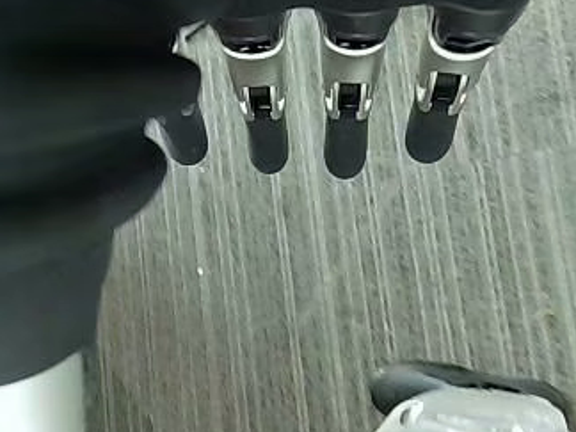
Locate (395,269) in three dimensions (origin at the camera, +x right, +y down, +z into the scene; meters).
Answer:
(0.120, 0.060, 0.614)

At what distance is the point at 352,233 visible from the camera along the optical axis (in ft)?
2.080

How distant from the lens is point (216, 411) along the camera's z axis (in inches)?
25.85

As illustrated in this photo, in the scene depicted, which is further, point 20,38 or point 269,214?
point 269,214

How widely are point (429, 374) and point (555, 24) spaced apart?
395mm

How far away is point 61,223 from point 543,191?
1.953ft

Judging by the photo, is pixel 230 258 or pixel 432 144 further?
pixel 230 258

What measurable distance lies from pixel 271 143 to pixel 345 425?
500 millimetres

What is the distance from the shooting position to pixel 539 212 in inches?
22.71

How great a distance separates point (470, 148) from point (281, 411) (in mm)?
364

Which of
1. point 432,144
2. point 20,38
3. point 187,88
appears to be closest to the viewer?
point 20,38

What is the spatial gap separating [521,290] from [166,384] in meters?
0.429

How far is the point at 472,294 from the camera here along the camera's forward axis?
0.586 meters

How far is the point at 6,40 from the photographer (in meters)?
0.047

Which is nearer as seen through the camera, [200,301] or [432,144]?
[432,144]

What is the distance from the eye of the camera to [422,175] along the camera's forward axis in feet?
2.033

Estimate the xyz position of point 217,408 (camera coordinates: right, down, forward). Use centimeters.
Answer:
(-8.4, 23.1, 65.7)

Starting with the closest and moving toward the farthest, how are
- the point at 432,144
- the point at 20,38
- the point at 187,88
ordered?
the point at 20,38
the point at 187,88
the point at 432,144

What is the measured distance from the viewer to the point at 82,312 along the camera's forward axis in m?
0.069

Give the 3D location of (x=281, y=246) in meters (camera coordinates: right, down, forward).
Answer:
(-0.007, 0.037, 0.659)

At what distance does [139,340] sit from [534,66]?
559 mm

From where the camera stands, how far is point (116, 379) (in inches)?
27.69

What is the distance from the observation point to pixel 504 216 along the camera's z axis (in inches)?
23.10
